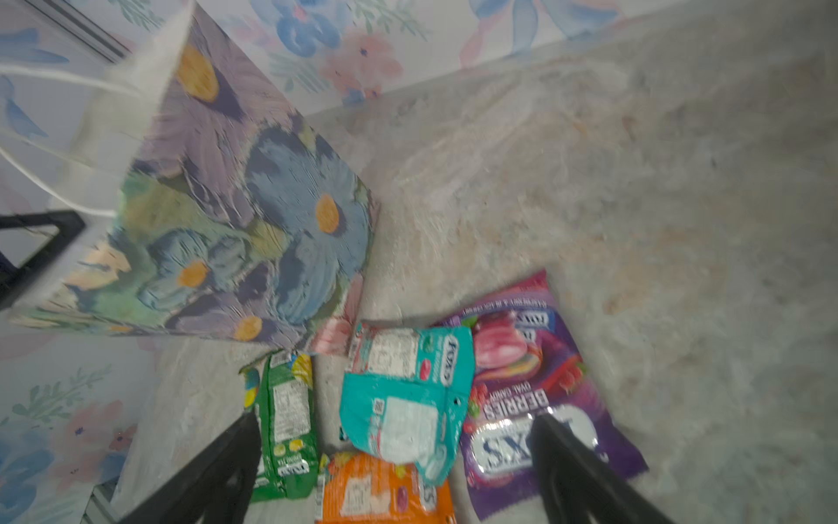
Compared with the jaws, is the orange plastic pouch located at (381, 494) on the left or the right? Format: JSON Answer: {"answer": "left"}
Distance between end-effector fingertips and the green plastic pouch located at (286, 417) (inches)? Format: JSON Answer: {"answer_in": 12.7}
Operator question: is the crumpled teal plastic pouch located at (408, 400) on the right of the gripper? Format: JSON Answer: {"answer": true}
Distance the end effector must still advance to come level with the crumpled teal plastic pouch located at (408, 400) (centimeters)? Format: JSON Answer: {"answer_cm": 13.3}
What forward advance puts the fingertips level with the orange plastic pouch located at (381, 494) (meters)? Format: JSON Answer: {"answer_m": 0.096}
